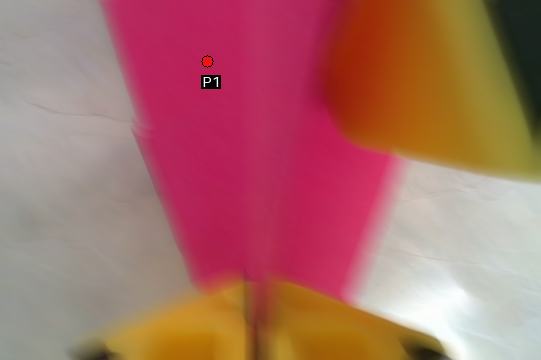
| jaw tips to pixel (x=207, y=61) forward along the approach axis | 3.7 cm |
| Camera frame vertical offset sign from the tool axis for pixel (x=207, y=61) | up |
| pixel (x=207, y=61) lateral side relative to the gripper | left |
